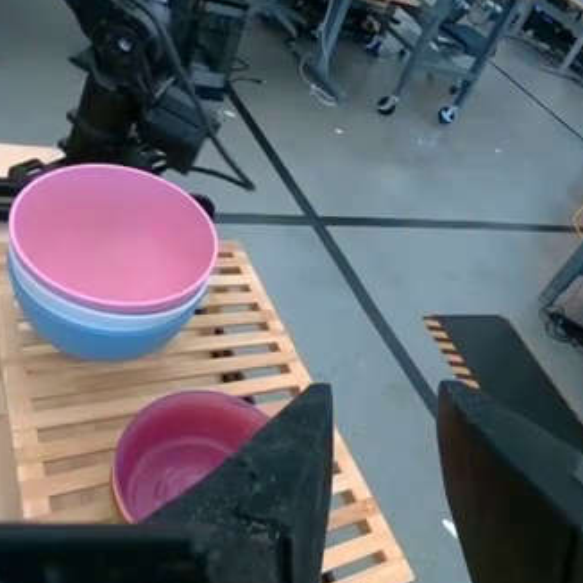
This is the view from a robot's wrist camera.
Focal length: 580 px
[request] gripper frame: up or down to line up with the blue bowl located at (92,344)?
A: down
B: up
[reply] A
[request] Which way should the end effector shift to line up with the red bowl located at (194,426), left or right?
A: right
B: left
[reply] B
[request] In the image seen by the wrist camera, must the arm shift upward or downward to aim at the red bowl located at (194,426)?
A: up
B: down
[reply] B
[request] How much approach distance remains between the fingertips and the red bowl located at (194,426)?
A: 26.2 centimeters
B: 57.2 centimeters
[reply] A
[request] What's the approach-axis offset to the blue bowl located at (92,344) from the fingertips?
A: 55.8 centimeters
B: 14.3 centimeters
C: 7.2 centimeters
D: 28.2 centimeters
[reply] D
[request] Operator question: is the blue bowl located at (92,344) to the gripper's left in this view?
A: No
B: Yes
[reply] B
